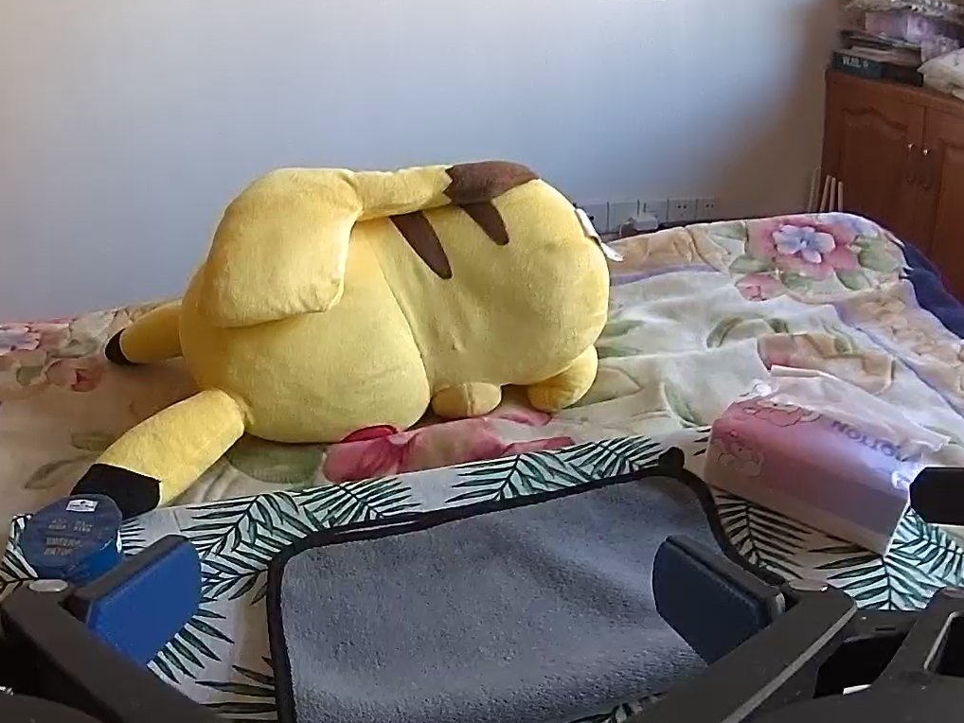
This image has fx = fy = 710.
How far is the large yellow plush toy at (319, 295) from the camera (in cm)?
58.8
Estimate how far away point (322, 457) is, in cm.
55.7
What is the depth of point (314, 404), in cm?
55.3
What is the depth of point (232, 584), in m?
0.419
